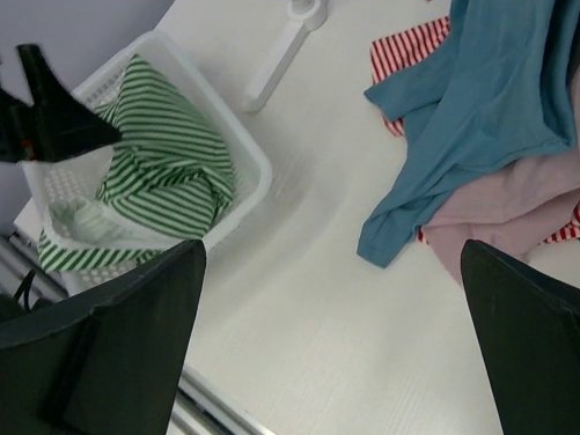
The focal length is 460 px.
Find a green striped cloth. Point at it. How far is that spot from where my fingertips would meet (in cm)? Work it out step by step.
Where the fingertips would meet: pixel (331, 251), depth ≈ 14.9 cm
Green striped cloth: pixel (166, 190), depth ≈ 53.9 cm
Ahead = object depth − fingertip depth = 53.9 − 14.9 = 39.0 cm
Right of the fingertips ≈ -20.1 cm
Down from the fingertips ≈ -2.2 cm
Straight-line distance = √(ahead² + right² + down²) = √(39.0² + (-20.1)² + (-2.2)²) = 43.9 cm
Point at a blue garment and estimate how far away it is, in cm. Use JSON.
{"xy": [479, 105], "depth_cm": 46.2}
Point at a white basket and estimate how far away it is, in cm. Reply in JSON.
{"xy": [75, 176], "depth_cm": 65.7}
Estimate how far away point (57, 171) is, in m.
0.635
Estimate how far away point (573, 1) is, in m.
0.250
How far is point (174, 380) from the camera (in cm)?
12.2
